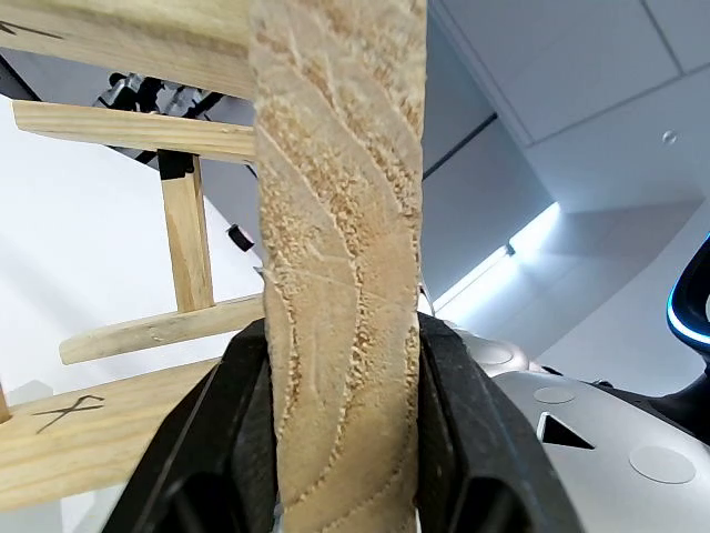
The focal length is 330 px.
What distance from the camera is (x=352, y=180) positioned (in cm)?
6.2

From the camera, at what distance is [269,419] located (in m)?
0.063

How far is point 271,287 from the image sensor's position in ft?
0.206

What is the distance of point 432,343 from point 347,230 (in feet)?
0.092

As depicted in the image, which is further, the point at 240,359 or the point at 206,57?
the point at 206,57

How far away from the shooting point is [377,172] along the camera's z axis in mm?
62

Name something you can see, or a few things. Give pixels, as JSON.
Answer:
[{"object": "leg", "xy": [183, 239]}]

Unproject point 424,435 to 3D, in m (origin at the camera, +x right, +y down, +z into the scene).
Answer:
(0.012, 0.026, 0.061)

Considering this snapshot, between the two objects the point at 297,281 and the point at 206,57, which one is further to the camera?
the point at 206,57

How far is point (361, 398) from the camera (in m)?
0.064

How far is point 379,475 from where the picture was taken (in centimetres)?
6.5

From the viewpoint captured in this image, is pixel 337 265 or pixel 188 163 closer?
pixel 337 265

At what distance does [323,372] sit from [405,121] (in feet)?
0.162

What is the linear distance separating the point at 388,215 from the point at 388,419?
0.126 feet

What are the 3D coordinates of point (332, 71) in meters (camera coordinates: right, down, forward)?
(-0.004, -0.039, 0.060)

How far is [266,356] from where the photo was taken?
0.215 feet

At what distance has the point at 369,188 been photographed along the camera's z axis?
6.2 cm
